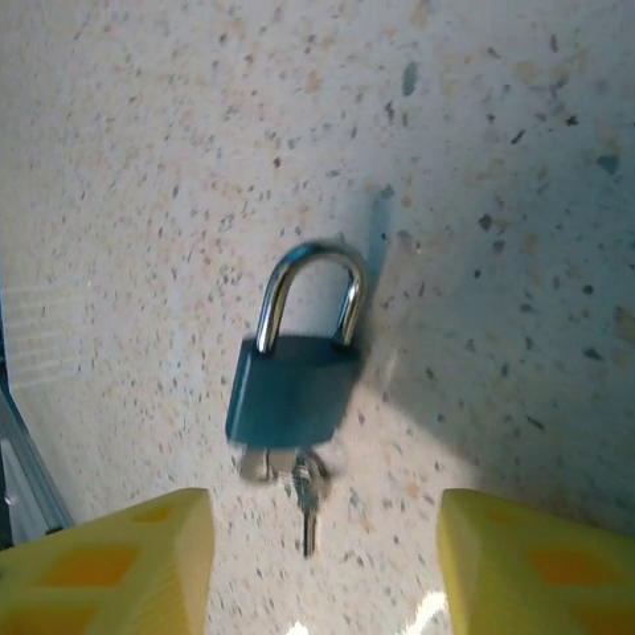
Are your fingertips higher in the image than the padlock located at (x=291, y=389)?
No.

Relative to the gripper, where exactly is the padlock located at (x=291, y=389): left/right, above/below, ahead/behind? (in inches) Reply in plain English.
Head 0.3 inches left, 0.5 inches up and 0.8 inches forward.

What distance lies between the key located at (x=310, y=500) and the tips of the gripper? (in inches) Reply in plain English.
Distance is 1.6 inches.

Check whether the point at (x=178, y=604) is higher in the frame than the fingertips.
No.

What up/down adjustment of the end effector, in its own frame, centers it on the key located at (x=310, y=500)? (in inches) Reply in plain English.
For the arm to point straight at the key located at (x=310, y=500), its up/down shift in the gripper's own frame is 1.1 inches down.

